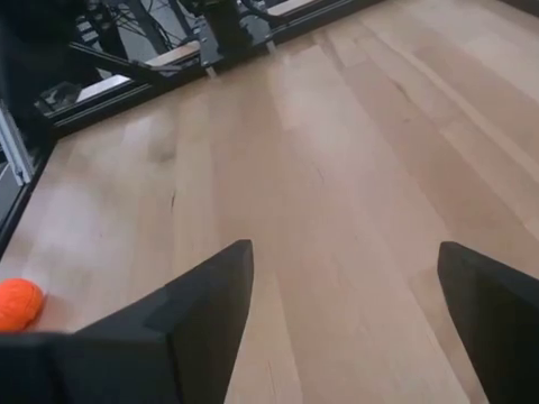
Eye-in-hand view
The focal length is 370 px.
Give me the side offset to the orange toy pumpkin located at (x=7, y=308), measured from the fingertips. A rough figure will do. 29 cm left
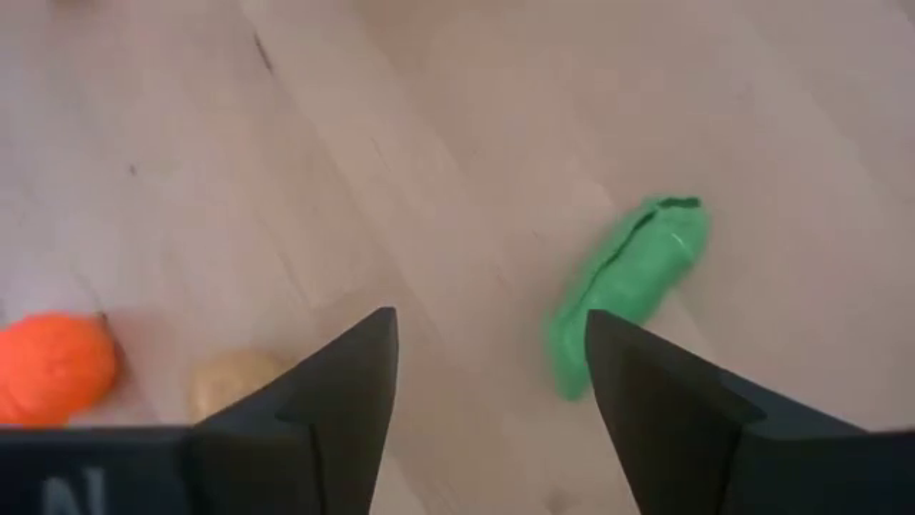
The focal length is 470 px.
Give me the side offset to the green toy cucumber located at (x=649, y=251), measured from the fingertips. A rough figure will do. 6 cm right
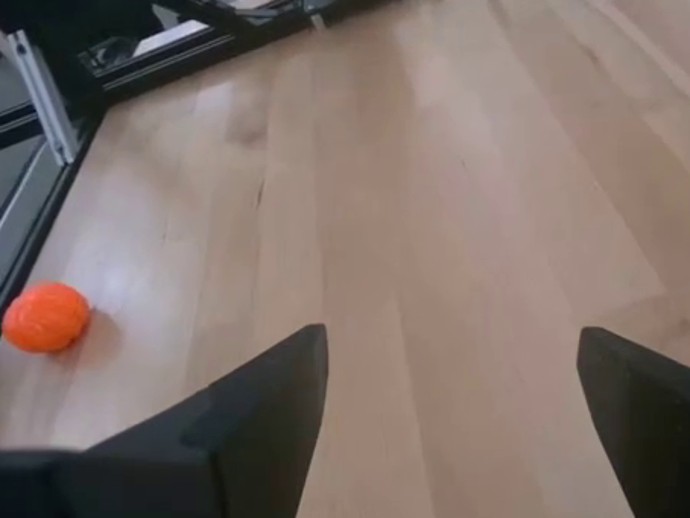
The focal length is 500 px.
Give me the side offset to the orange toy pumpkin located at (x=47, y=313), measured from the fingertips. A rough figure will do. 27 cm left
